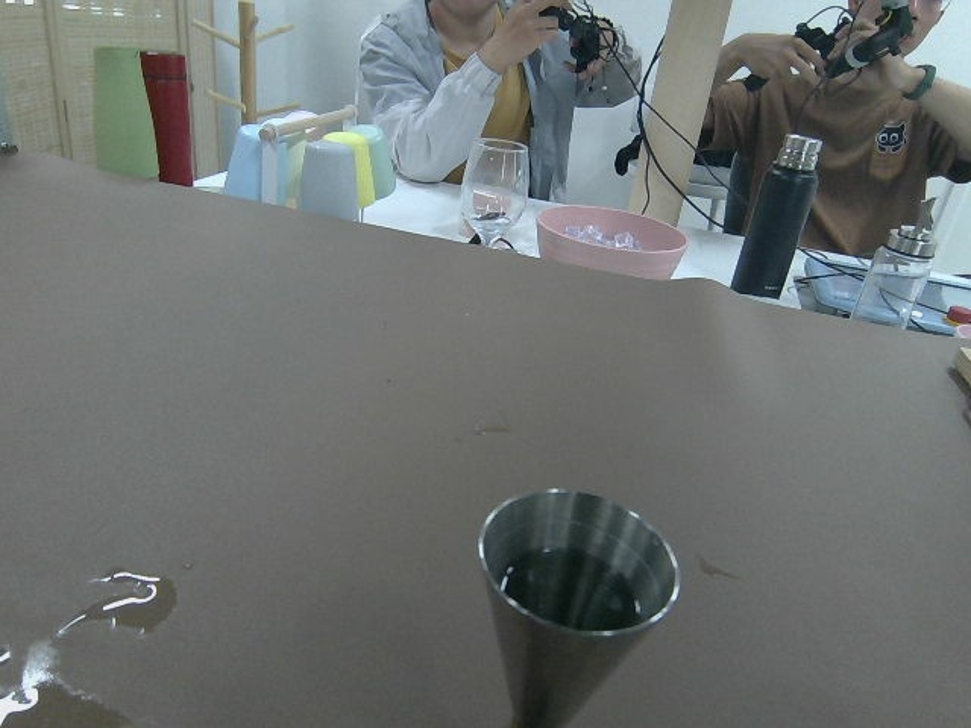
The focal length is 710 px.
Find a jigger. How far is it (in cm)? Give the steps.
Pixel: (581, 577)
Edge pixels: (564, 490), (602, 680)
Size in the image = √((602 − 564)² + (680 − 490)²) = 194 px
Actual size ≈ 4.6 cm
Distance from the camera = focal length × actual size / size in the image = 710 × 4.6 / 194 = 16.8 cm
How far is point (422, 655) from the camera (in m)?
0.27
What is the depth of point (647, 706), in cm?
26.7
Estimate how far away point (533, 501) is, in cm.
18.1
